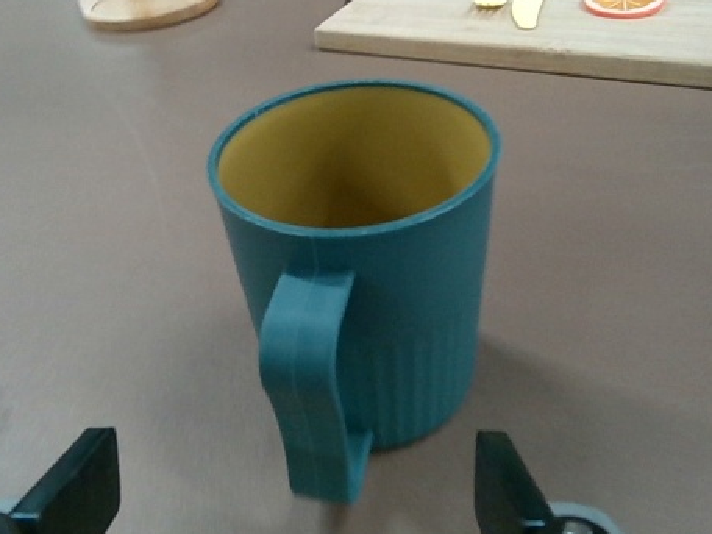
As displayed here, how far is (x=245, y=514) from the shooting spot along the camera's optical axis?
191mm

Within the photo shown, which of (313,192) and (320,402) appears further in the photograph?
(313,192)

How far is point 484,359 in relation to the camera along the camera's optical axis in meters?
0.232

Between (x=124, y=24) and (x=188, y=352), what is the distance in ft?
1.433

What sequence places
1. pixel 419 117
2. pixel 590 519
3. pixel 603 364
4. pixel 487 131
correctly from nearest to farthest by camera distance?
pixel 590 519 < pixel 487 131 < pixel 419 117 < pixel 603 364

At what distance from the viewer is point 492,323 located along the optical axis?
246mm

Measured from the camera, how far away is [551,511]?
0.121 meters

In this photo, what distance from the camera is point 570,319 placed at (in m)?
0.245

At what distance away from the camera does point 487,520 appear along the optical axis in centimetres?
14.0

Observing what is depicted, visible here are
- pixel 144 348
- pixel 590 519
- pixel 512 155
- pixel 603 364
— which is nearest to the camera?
pixel 590 519

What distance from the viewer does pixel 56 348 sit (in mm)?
250

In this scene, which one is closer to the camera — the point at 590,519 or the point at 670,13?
the point at 590,519

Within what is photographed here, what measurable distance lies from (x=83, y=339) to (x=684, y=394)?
0.233 m

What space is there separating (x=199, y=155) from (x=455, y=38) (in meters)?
0.208

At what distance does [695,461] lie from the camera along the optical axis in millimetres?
196

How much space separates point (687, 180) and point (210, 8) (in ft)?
1.560

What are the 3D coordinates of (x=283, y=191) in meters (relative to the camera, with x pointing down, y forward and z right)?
(-0.026, 0.203, -0.025)

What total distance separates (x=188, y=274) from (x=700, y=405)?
213 millimetres

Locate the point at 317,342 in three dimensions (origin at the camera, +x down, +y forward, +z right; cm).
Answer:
(1.7, 13.9, -0.9)

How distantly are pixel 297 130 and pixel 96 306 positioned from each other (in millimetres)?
136

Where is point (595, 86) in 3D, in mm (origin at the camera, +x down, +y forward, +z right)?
(-119, 398, 158)

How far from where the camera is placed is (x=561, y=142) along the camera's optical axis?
348 millimetres
